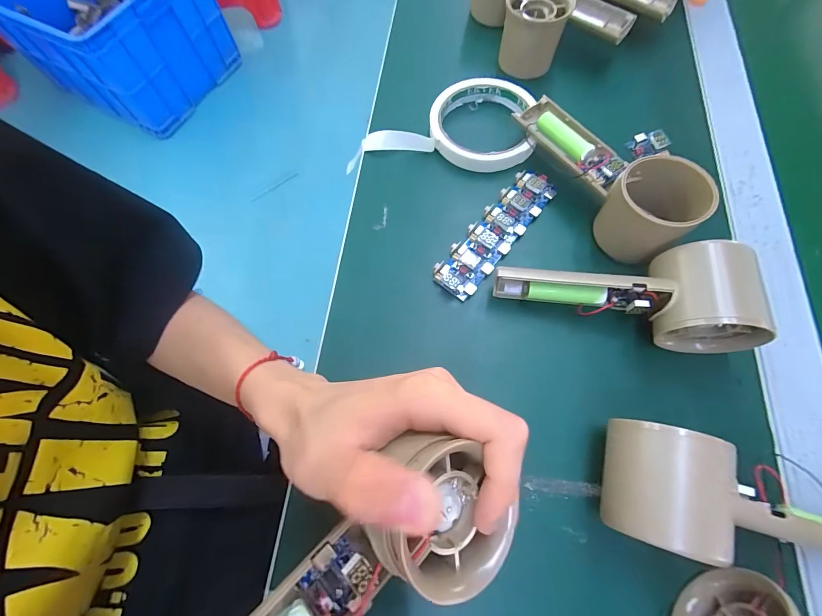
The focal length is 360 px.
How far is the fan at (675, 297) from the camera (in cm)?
23.2
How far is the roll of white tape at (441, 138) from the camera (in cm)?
31.0
